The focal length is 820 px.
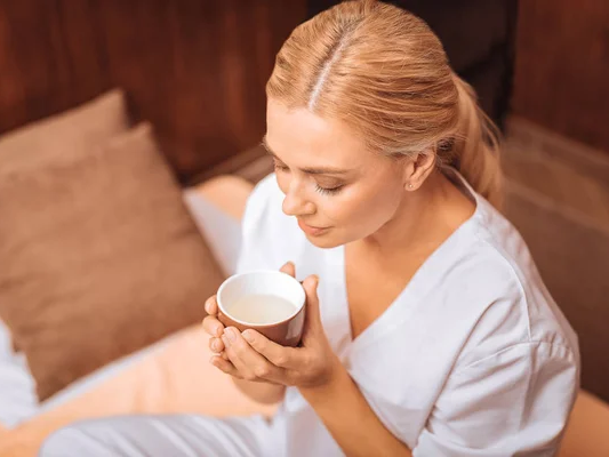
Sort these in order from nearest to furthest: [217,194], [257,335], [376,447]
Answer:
[257,335] < [376,447] < [217,194]

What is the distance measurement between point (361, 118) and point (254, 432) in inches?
23.7

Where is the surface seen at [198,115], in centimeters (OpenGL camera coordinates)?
(-28, 29, -211)

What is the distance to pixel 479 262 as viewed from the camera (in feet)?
3.41

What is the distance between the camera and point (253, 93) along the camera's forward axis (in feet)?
7.12

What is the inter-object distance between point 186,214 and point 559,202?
1343mm

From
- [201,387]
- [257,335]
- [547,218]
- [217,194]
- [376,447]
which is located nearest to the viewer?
[257,335]

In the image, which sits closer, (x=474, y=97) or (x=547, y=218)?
(x=474, y=97)

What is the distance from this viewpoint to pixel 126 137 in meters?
1.71

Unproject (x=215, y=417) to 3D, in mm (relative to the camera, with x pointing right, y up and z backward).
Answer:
(-144, -305, -1313)

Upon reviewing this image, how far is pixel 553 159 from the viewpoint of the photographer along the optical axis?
272 centimetres

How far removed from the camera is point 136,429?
1.27 m

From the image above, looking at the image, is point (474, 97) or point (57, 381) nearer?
point (474, 97)

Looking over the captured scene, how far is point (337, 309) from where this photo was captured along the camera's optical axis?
1146mm

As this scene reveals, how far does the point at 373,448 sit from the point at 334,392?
11 centimetres

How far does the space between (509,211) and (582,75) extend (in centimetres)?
48

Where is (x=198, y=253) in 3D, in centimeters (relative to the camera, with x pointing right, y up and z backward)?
(-22, -5, -165)

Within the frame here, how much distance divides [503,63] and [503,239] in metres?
0.38

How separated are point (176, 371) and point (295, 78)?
2.59 ft

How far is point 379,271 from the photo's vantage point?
1.13 metres

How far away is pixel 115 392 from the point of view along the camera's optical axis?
4.87 feet

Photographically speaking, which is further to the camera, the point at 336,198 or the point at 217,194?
the point at 217,194

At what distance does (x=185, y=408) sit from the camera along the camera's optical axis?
1.46 meters
